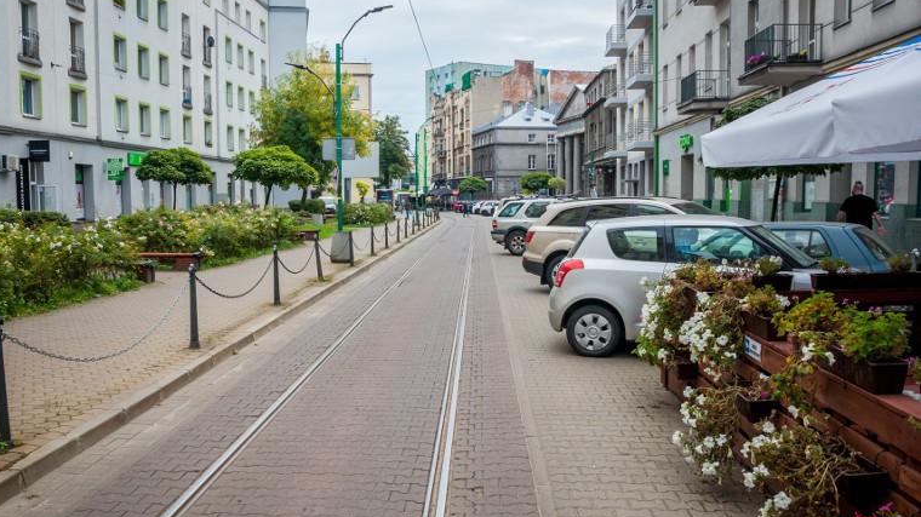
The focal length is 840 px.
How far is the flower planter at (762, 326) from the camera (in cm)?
501.2
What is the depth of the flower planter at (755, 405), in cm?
470.7
